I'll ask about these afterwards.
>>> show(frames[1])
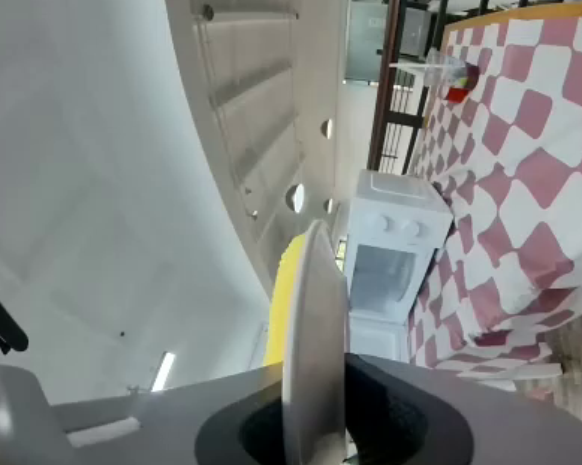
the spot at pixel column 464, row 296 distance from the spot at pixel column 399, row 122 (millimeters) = 1070
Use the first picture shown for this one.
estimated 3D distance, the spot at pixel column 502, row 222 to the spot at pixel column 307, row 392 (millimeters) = 377
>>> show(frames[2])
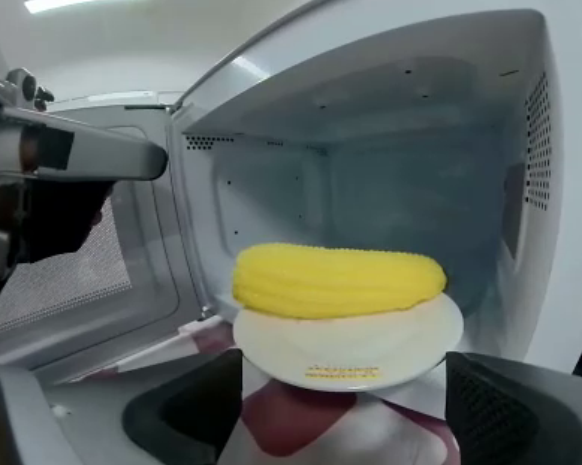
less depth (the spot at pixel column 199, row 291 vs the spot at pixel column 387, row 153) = spot at pixel column 199, row 291
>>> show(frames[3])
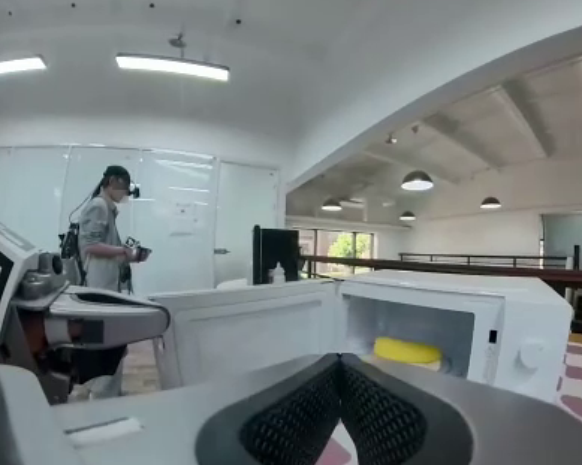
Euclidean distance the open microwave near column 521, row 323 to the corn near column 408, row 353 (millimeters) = 276
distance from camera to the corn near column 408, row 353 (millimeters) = 419
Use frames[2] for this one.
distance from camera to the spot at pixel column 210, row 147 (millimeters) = 249
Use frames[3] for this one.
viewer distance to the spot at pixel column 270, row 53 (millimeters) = 2364
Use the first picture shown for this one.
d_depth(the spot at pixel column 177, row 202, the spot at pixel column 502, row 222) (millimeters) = 1849
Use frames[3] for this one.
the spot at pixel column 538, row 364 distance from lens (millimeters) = 160
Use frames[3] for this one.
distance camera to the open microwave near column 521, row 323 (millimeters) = 192
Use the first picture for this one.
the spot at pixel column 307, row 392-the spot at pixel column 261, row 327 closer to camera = spot at pixel column 307, row 392
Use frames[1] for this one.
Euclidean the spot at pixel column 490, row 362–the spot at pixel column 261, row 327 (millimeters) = 3463
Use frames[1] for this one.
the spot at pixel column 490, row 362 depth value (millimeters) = 331
